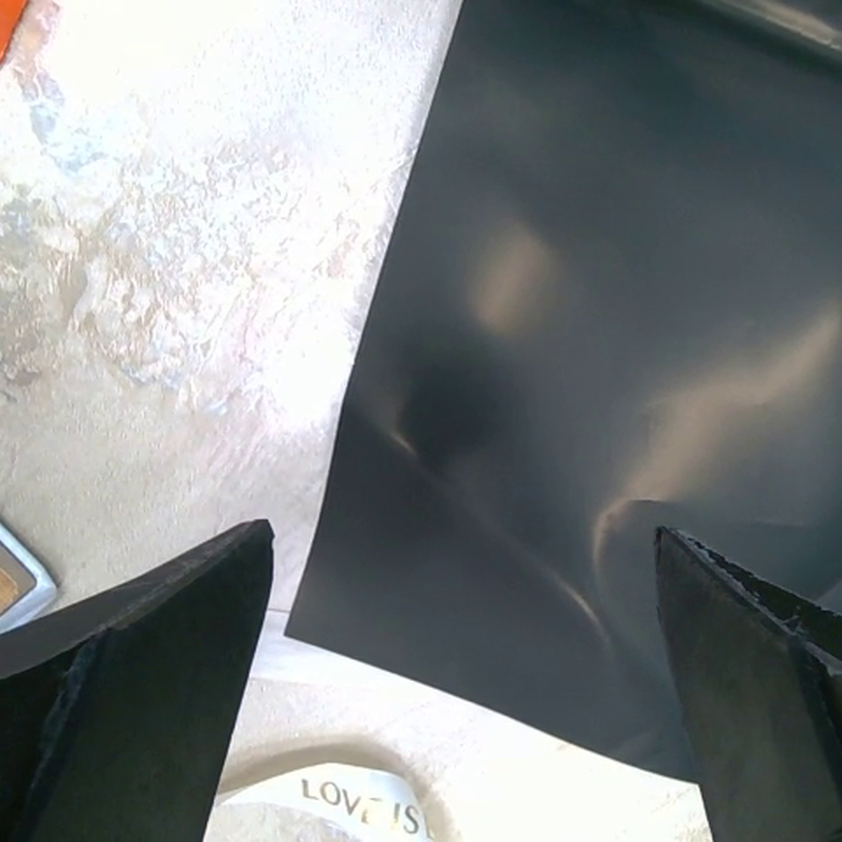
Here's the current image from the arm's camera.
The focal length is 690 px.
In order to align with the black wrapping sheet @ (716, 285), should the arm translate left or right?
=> right
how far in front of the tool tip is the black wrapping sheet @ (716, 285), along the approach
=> approx. 4.5 inches
